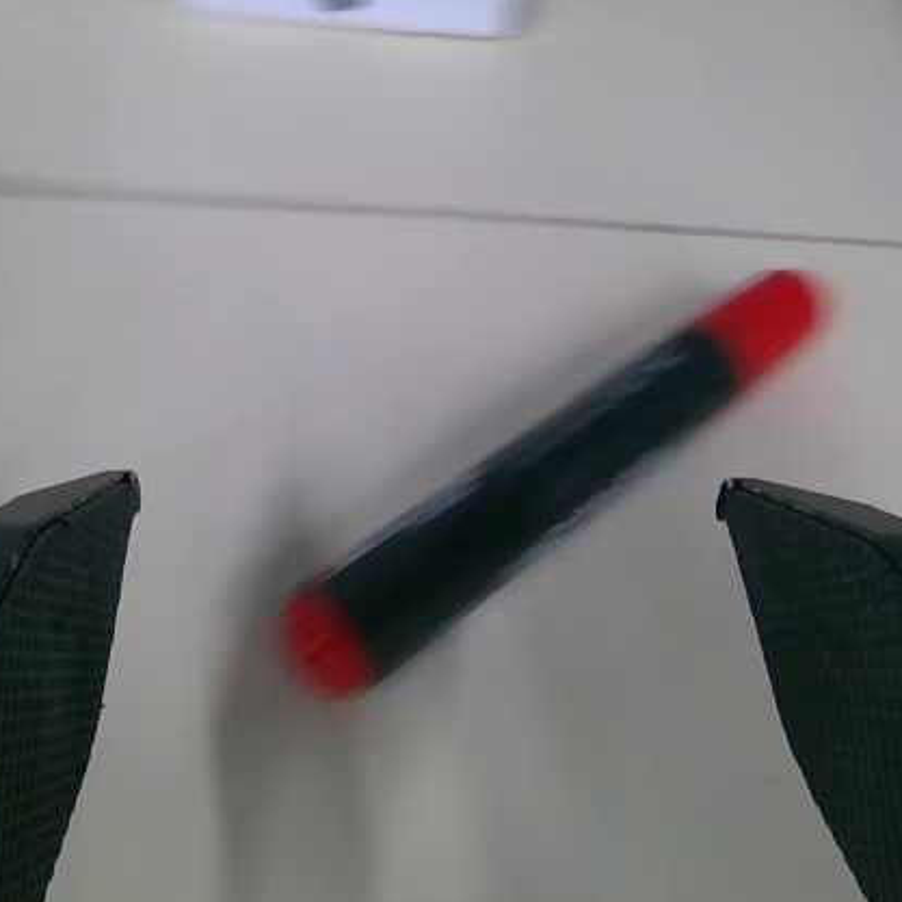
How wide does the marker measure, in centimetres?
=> 1.8 centimetres.
